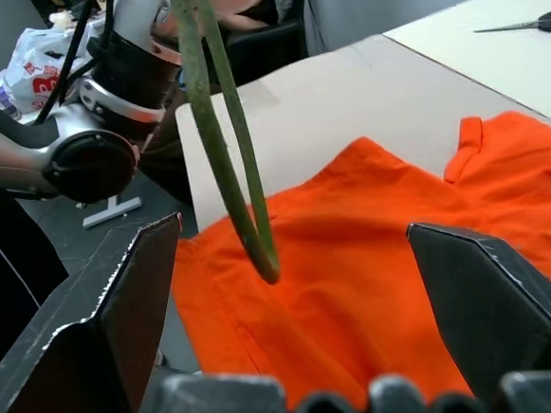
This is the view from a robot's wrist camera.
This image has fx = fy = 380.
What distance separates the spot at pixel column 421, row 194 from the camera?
33.7 cm.
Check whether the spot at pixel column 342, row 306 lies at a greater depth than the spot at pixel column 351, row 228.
No.
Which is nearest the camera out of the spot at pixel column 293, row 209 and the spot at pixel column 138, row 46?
The spot at pixel column 138, row 46.
